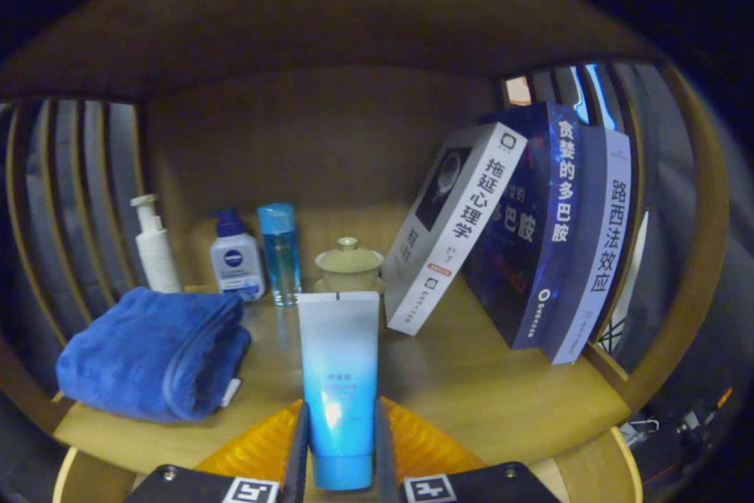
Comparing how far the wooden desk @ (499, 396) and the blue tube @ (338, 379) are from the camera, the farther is the wooden desk.
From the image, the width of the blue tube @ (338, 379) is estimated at 34 millimetres.
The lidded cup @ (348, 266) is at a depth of 330 millimetres.
